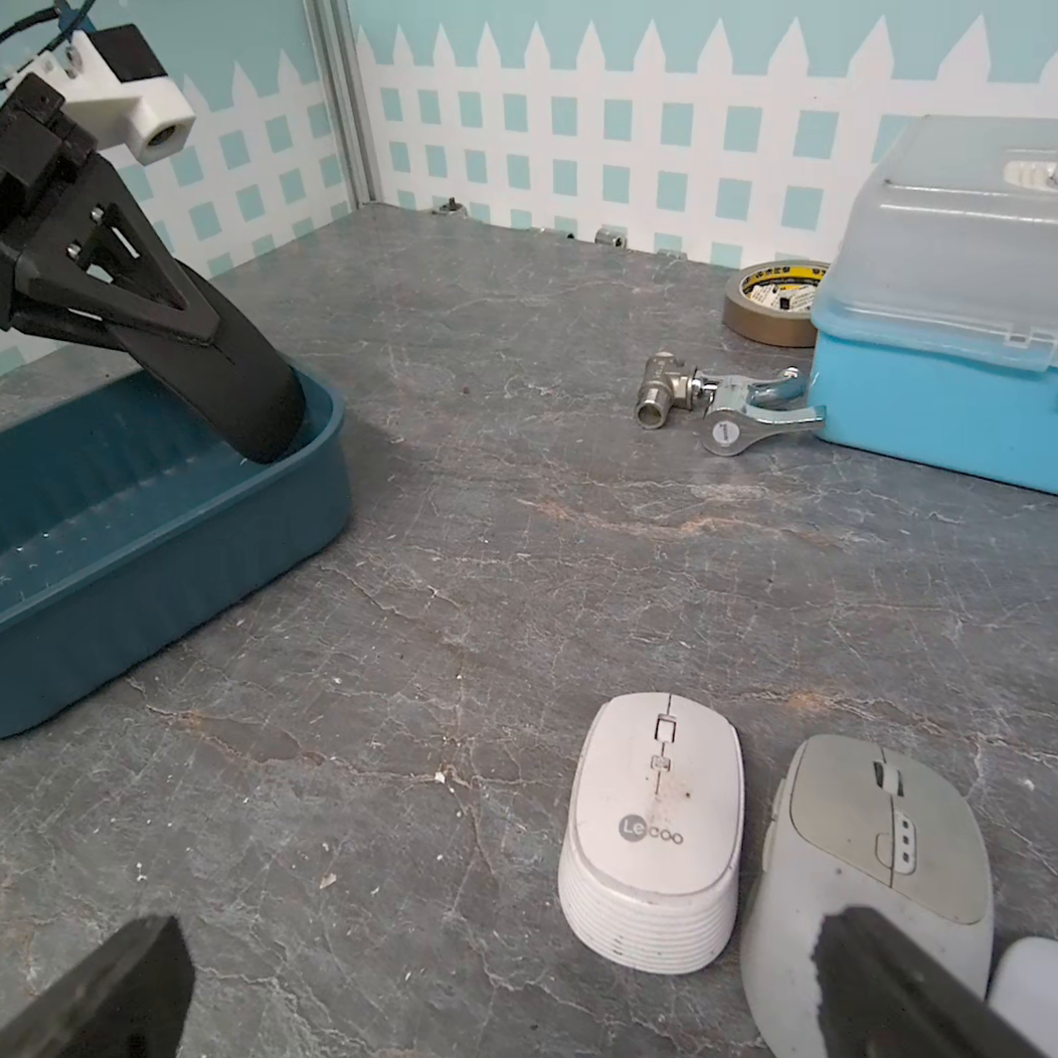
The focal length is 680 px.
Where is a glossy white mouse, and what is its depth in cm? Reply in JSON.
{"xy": [647, 869], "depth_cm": 21.3}
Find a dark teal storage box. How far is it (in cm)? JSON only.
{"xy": [3, 575], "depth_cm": 39.5}
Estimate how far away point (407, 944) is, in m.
0.234
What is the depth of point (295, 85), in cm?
76.9
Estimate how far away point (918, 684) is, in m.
0.285
